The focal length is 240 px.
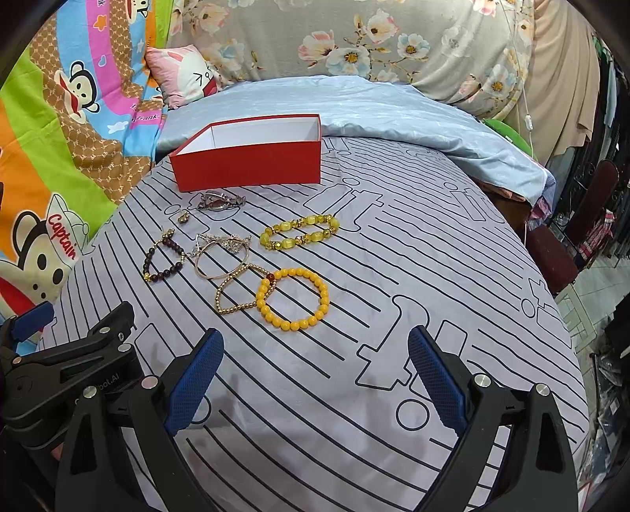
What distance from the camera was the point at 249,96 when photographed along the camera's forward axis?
72.5 centimetres

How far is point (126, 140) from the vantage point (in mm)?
416

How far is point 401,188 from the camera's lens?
34.0cm

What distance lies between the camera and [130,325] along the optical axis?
5.01 inches

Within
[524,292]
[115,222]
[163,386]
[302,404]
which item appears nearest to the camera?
[163,386]

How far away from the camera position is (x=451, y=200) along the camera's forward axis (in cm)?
32.2

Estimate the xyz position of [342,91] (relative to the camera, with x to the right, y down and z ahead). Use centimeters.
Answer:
(10.4, -69.0, 79.1)

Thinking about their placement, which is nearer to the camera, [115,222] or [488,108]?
[115,222]

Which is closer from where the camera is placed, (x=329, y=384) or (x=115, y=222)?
(x=329, y=384)

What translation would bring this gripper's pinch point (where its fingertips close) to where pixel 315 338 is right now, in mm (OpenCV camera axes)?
(-1, 21, 58)

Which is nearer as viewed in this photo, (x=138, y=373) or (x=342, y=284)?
(x=138, y=373)

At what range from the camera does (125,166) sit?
416 mm

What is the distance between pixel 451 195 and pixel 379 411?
32.9 cm

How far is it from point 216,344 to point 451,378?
0.100m

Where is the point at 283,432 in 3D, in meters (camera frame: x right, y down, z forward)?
(-0.022, 0.113, 0.136)

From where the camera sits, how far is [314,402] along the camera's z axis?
0.151m

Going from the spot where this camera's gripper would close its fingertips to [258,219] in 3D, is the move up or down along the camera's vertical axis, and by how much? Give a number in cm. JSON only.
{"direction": "up", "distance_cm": 9.2}

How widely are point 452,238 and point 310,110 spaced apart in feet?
1.632

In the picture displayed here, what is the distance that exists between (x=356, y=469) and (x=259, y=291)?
0.536 feet

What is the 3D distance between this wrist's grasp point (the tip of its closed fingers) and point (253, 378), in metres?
0.074

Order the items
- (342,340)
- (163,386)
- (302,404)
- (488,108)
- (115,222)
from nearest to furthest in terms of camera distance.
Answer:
(163,386), (302,404), (342,340), (115,222), (488,108)

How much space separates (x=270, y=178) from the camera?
329 mm

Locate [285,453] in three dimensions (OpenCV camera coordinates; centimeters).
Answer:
(-2.0, 12.4, 12.5)

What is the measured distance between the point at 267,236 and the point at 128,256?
186mm

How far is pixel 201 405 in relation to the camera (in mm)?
144

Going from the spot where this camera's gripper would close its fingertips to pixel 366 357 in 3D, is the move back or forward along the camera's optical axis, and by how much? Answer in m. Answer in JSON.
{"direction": "forward", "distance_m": 0.046}

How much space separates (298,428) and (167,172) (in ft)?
1.576
